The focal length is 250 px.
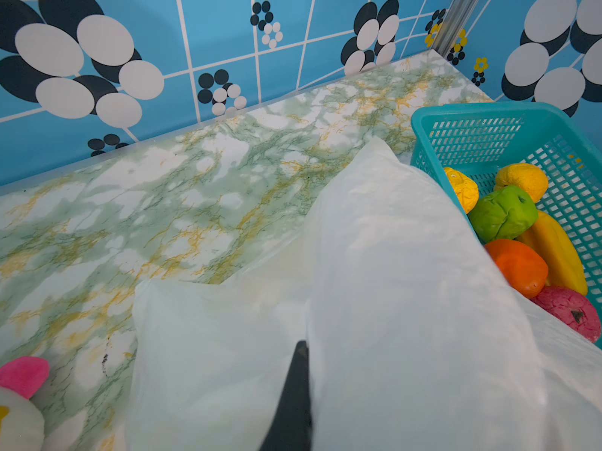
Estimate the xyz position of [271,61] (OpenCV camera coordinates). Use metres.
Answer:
(-0.052, -0.271, 0.429)

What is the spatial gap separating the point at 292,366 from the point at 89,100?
435mm

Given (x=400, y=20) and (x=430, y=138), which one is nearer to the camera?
(x=430, y=138)

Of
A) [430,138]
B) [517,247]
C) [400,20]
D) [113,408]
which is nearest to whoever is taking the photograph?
[113,408]

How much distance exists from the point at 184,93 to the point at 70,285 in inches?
11.40

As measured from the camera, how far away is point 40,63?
0.950 ft

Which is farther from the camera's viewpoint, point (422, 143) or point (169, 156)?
point (169, 156)

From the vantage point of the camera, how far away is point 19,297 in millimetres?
296

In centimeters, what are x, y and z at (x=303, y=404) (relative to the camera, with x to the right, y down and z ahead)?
(0.1, 4.3, 6.8)

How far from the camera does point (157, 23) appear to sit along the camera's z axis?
1.023 ft

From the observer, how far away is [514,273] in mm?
291

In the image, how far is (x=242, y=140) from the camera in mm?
414

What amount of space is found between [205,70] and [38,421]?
0.420 m

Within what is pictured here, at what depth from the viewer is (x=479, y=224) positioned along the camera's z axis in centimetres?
35.4

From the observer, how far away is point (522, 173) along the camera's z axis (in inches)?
14.45

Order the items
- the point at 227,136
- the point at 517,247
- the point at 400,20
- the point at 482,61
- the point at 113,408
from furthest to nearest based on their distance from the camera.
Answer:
1. the point at 482,61
2. the point at 400,20
3. the point at 227,136
4. the point at 517,247
5. the point at 113,408

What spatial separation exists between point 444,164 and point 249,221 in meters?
0.332

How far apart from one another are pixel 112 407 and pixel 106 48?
1.239 feet

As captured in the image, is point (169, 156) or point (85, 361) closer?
point (85, 361)

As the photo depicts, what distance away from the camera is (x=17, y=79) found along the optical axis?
0.291m

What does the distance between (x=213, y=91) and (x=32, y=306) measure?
0.353 m

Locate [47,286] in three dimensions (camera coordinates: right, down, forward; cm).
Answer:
(-28.9, 6.3, 30.3)

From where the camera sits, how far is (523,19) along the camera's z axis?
471 millimetres
